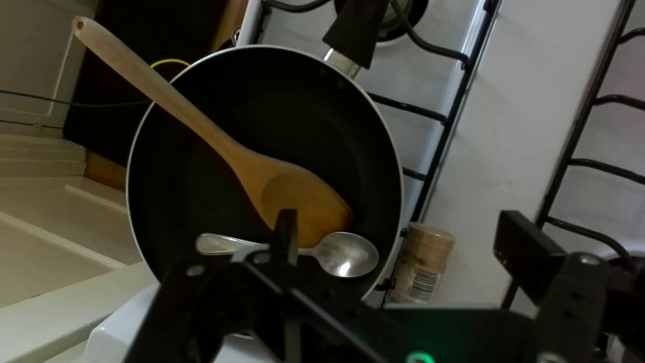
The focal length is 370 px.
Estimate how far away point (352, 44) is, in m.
0.313
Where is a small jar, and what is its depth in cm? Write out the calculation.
Position in the image: (422, 262)
Edges: (399, 259), (443, 272)
Apparent span = √((443 − 399)² + (272 − 259)²) = 46 px
Real span ≈ 4.2 cm
Distance from the camera = focal length × real span / apparent span = 370 × 4.2 / 46 = 33.8 cm
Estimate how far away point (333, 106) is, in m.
0.351
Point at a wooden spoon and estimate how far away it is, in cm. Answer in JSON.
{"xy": [282, 187], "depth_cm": 34.4}
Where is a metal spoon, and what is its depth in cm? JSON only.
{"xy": [347, 254], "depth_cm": 34.0}
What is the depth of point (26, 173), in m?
1.392
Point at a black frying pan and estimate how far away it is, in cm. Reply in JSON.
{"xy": [282, 91], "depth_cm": 36.2}
